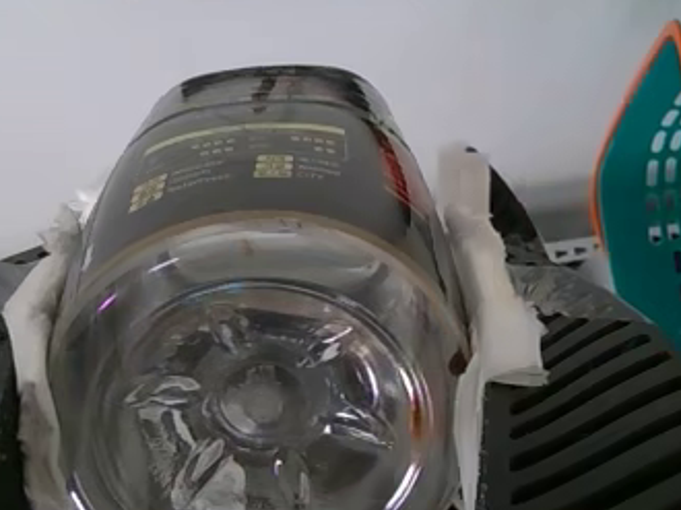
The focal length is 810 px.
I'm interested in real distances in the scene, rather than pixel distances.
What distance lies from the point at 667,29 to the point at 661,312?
0.280 metres

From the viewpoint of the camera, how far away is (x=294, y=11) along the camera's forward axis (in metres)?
0.732

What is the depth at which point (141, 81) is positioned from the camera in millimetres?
795

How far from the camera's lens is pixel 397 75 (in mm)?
861

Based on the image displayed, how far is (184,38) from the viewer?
0.744m

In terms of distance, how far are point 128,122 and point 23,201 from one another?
0.229 metres

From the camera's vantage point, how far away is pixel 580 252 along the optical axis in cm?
123.2

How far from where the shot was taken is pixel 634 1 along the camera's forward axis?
79.4cm

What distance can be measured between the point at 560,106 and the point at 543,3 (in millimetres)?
225

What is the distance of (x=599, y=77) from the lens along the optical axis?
929 millimetres

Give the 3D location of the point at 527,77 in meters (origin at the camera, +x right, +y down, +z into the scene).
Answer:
(0.207, -0.197, 0.905)

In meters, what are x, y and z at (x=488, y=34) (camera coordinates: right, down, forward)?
(0.147, -0.221, 0.814)

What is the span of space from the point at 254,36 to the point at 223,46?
3.1 cm

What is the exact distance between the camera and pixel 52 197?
992 mm

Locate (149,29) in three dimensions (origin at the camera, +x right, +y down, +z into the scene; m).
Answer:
(-0.170, -0.200, 0.722)

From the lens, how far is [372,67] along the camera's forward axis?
32.95 inches
